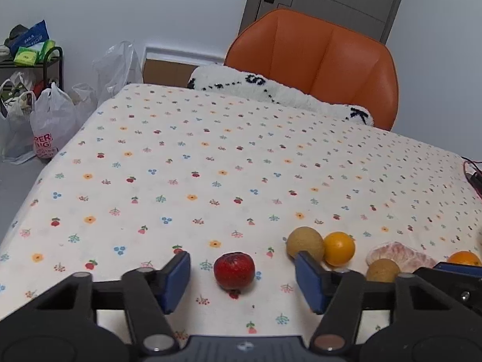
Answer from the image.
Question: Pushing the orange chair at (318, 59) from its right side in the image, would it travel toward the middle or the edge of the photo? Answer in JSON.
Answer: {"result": "the middle"}

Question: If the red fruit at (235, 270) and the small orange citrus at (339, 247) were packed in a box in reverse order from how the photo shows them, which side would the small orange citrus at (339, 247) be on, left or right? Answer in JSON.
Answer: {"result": "left"}

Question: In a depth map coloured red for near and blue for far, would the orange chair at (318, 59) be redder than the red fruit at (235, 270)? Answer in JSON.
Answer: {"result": "no"}

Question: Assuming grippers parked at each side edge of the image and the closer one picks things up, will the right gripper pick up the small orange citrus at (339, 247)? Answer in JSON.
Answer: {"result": "yes"}

